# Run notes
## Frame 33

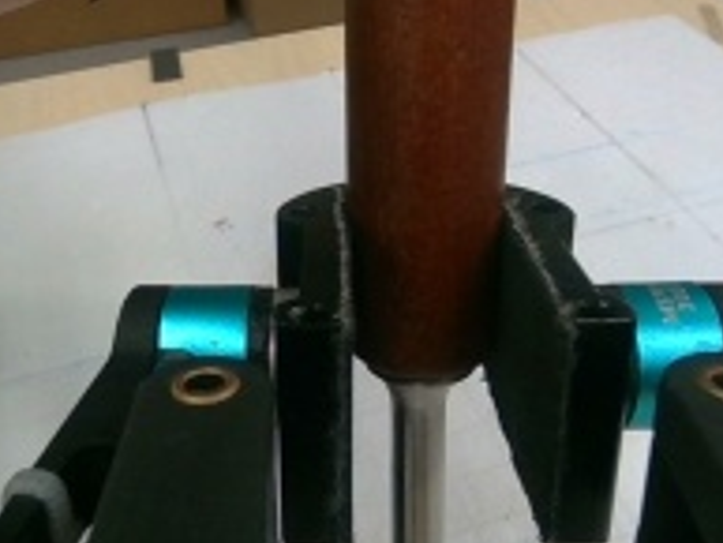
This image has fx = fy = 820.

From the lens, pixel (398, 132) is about 9.1 centimetres away.
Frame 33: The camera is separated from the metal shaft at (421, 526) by 12.1 centimetres.
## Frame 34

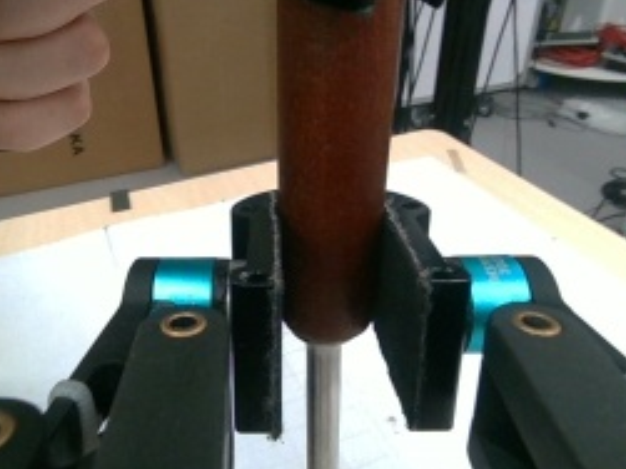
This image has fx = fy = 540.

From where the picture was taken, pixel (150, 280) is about 8.1 centimetres away.
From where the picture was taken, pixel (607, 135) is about 232.7 centimetres away.
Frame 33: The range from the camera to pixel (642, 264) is 39.5 centimetres.
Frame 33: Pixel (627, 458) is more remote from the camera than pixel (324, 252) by 22.5 centimetres.
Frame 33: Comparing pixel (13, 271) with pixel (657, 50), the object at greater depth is pixel (657, 50).
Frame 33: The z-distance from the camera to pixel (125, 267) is 39.4 centimetres.
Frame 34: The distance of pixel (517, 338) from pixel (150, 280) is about 5.1 centimetres.
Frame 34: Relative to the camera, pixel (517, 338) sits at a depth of 6.8 centimetres.
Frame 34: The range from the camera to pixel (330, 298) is 9.8 centimetres.
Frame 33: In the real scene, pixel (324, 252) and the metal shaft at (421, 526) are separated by 5.1 centimetres, point to point.
